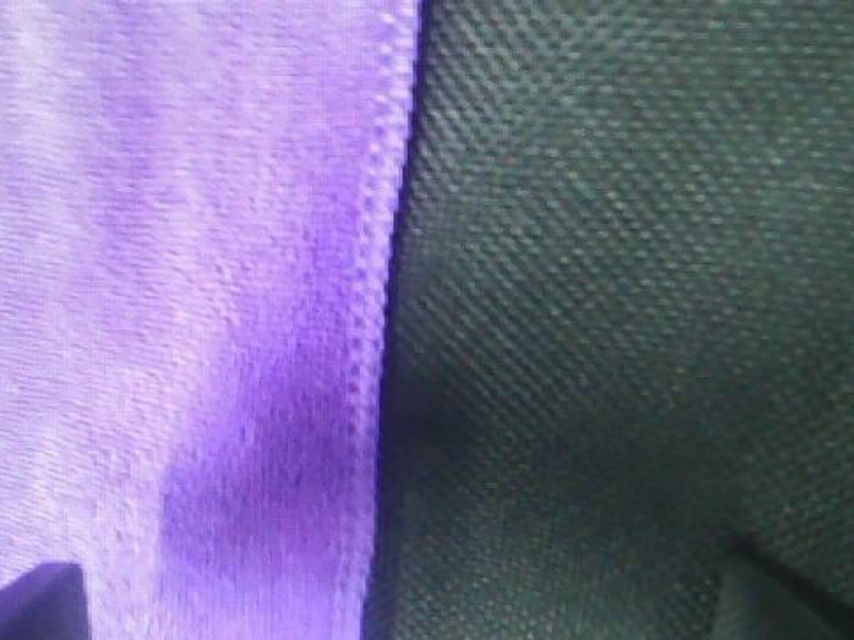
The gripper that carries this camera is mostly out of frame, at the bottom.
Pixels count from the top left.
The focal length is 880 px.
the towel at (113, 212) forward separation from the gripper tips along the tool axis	0.029 m
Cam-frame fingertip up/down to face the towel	Up
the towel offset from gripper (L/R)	Left by 0.041 m
